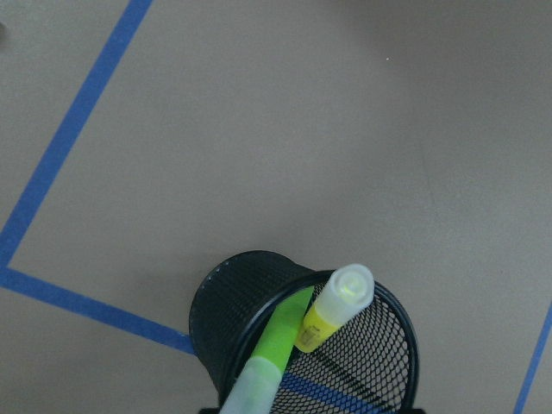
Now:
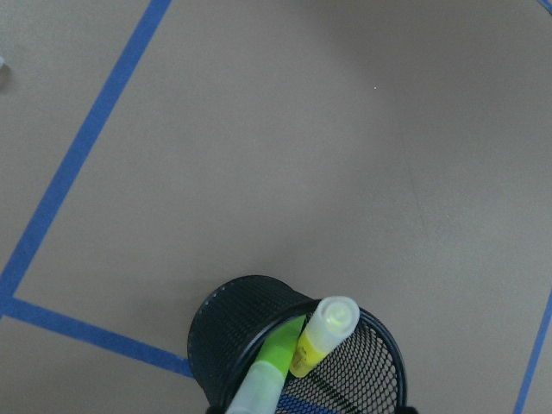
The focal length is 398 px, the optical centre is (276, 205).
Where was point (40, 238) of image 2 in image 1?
[35, 206]
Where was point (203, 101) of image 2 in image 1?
[207, 67]
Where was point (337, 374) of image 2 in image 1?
[344, 352]
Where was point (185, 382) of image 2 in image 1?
[186, 359]
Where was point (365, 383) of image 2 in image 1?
[374, 360]
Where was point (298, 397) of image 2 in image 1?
[303, 375]
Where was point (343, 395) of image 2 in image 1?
[350, 373]
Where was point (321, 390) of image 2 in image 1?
[326, 368]
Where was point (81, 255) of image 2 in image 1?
[79, 225]
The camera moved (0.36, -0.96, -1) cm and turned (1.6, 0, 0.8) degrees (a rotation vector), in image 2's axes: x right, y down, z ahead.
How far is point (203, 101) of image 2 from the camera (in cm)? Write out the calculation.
Same point in image 1: (207, 67)
Lens distortion: small
Without the rotation = (207, 67) rotated by (-1.6, 0, -0.8) degrees = (206, 80)
Parallax in y = 80 − 101 = -21 px
Pixels from centre = 80 − 205 = -125 px
Depth = (focal length × move down − pixels from centre × move ahead) / parallax = (398 × (-0.96) − (-125) × (-1)) / (-21) = (-382.08 − 125) / (-21) = -507.08 / (-21) = 24.1 cm
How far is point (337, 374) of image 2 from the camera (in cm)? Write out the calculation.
Same point in image 1: (344, 352)
Lens distortion: small
Without the rotation = (344, 352) rotated by (-1.6, 0, -0.8) degrees = (347, 364)
Parallax in x = 347 − 337 = 10 px
Pixels from centre = 347 − 276 = 71 px
Depth = (focal length × move right − pixels from centre × move ahead) / parallax = (398 × 0.36 − 71 × (-1)) / 10 = (143.28 − (-71)) / 10 = 214.28 / 10 = 21.4 cm
